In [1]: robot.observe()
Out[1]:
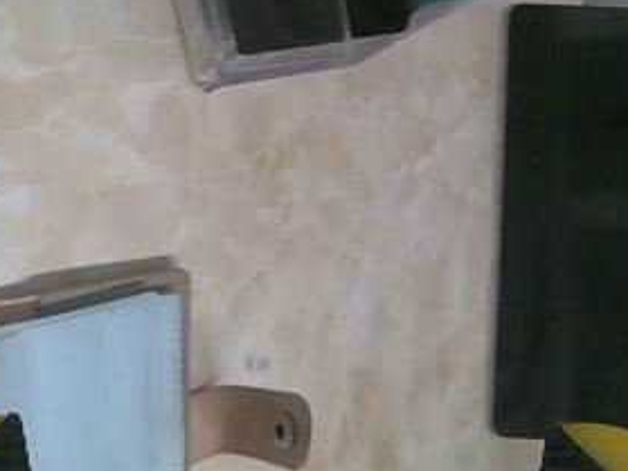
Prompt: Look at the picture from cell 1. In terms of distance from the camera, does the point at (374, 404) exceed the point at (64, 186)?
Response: Yes.

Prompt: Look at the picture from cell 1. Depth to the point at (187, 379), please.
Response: Roughly 10.5in.

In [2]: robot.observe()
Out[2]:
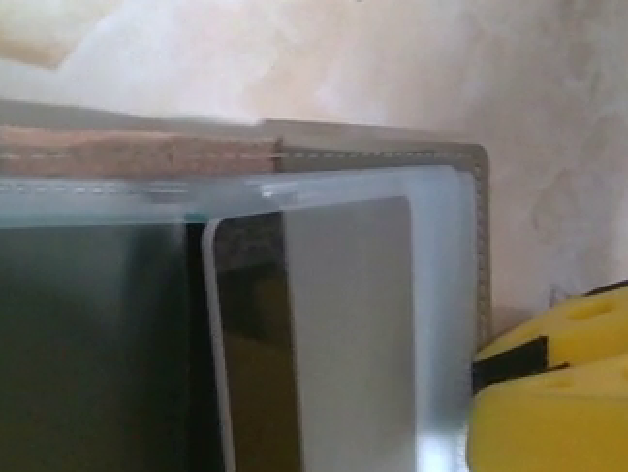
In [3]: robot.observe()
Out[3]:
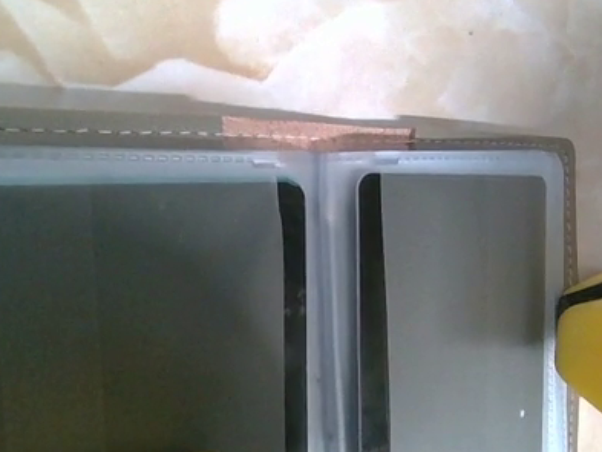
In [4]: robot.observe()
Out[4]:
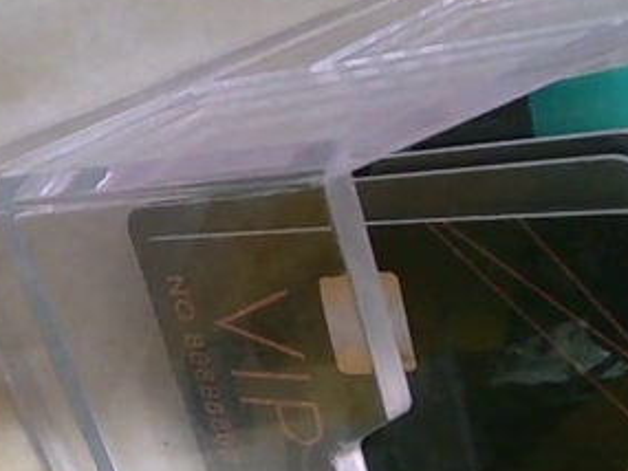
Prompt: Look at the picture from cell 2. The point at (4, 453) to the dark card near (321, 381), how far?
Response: Roughly 1.9in.

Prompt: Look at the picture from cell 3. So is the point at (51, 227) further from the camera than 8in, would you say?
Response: No.

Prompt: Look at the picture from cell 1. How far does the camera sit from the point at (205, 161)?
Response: Roughly 10.8in.

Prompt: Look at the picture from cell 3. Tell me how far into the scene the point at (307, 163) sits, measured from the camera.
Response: Roughly 4.4in.

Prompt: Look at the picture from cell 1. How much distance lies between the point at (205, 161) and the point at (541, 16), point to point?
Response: Roughly 5.1in.

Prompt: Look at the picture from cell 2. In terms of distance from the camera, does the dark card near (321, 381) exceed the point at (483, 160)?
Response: No.

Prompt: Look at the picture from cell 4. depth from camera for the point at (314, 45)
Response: Roughly 4.7in.

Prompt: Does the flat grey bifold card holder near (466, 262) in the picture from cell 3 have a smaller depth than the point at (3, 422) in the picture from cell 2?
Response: No.

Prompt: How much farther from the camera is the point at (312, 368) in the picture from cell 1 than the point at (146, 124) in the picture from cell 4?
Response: 9.4in.

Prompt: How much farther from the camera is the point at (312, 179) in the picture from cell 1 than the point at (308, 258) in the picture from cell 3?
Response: 8.7in.

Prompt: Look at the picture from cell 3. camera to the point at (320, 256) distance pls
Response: Roughly 4.4in.

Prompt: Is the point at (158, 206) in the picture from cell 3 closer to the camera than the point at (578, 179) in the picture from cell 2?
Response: Yes.

